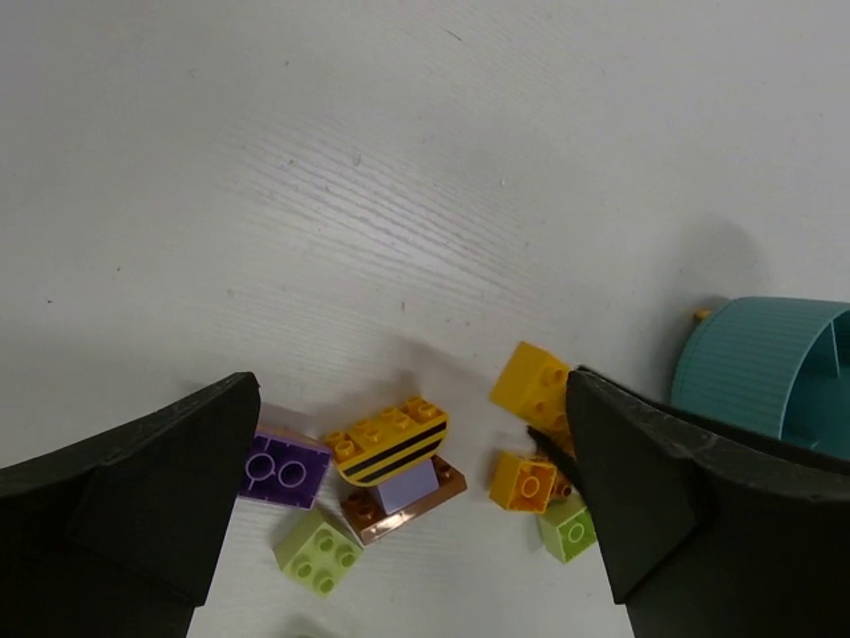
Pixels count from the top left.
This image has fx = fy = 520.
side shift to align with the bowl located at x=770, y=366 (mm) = right: 221
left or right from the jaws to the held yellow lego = right
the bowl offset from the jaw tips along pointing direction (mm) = 101
